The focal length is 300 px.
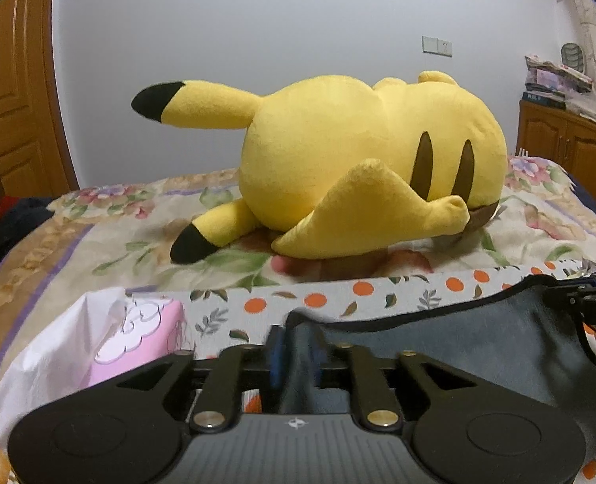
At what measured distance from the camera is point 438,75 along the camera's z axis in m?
0.380

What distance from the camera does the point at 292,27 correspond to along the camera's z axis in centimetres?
108.8

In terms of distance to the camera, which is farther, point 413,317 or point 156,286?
point 156,286

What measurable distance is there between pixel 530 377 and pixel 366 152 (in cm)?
27.5

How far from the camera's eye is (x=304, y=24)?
1.082 metres

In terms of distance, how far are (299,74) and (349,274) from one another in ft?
3.929

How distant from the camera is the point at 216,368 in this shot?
3.21 inches

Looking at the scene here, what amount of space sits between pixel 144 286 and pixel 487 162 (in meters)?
0.476

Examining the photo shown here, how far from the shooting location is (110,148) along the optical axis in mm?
1284

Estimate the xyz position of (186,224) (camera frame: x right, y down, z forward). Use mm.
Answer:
(-192, -32, 483)

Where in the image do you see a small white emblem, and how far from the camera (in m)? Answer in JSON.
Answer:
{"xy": [295, 424], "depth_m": 0.056}

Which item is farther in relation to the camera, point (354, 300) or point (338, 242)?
point (338, 242)

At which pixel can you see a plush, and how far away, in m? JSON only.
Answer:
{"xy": [334, 156], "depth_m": 0.306}

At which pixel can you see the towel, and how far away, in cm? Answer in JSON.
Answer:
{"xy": [453, 338], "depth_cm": 20.6}

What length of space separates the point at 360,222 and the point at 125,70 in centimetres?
148.6

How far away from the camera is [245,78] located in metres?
1.201

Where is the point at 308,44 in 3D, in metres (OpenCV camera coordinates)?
(0.047, -0.914, 1.136)

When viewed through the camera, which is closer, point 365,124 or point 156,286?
point 365,124

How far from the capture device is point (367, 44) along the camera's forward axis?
1.139 meters

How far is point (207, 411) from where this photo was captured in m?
0.059
